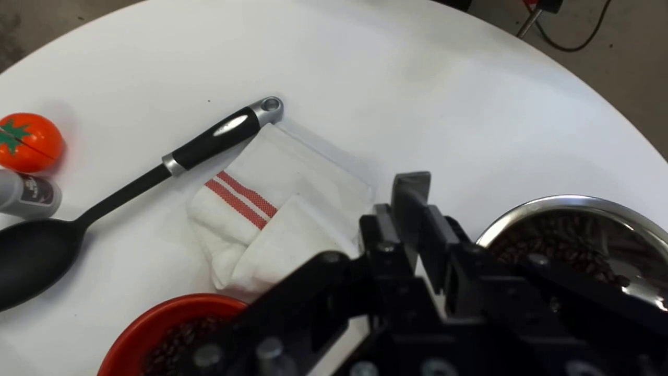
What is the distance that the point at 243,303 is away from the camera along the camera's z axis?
0.980 feet

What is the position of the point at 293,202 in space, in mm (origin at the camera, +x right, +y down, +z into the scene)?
(-36, 12, 333)

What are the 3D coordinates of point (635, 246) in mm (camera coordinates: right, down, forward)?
(250, 48, 318)

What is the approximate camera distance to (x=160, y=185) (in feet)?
1.27

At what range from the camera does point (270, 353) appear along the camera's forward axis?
87 millimetres

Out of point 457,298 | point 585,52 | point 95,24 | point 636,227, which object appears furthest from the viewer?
point 585,52

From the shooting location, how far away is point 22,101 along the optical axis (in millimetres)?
417

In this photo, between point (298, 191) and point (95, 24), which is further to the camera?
point (95, 24)

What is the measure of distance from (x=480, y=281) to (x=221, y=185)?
11.17 inches

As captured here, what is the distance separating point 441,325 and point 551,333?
0.02 metres

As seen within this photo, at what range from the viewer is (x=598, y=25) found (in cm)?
141.5

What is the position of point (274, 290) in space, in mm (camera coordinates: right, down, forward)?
(-17, 28, 107)

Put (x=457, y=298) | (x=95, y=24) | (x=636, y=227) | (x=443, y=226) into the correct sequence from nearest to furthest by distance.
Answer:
(x=457, y=298) → (x=443, y=226) → (x=636, y=227) → (x=95, y=24)

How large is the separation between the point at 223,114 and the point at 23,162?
0.19m

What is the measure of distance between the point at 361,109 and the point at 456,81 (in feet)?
0.36

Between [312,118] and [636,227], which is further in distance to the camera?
[312,118]

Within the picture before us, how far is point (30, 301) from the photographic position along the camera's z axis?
14.25 inches

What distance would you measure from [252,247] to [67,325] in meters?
0.20

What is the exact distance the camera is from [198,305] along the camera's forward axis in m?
0.31

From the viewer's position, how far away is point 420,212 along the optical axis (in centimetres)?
16.2

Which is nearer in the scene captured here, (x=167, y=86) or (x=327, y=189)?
(x=327, y=189)

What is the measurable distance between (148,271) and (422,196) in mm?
305

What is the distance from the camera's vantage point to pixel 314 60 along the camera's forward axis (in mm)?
424
